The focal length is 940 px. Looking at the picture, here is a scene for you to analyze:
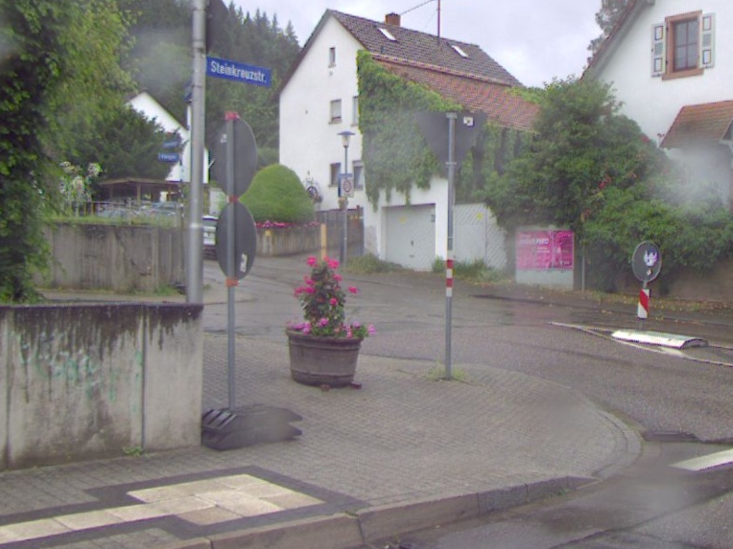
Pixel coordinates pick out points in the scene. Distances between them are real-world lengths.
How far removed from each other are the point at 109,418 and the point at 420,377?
4.40 meters

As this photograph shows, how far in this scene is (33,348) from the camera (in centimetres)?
642

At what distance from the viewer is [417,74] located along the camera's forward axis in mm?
32634

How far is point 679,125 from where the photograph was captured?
24.6m

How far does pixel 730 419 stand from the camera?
9.26 m

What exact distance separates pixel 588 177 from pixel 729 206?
3.90m

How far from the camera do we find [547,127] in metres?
26.4

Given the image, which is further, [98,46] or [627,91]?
[627,91]

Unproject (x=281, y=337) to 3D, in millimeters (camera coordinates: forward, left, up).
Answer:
(9836, 885, -631)

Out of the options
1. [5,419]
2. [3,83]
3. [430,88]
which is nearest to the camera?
[5,419]

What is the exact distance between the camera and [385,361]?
11.1 metres

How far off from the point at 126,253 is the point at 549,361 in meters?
9.82

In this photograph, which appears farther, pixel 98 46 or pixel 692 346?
pixel 98 46

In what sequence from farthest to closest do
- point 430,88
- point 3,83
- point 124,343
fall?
1. point 430,88
2. point 3,83
3. point 124,343

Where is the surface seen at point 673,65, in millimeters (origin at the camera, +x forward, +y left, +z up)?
(25730, -8345, 5470)

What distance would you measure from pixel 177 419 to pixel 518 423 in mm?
3257

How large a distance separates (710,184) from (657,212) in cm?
158

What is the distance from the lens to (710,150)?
27.7 meters

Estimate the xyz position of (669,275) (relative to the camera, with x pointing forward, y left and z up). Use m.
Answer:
(24.16, -7.70, -0.02)

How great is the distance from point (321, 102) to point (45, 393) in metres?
36.5

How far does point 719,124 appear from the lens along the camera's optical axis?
24009 millimetres

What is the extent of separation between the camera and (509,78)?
46000 mm

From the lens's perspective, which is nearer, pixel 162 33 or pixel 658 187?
pixel 162 33
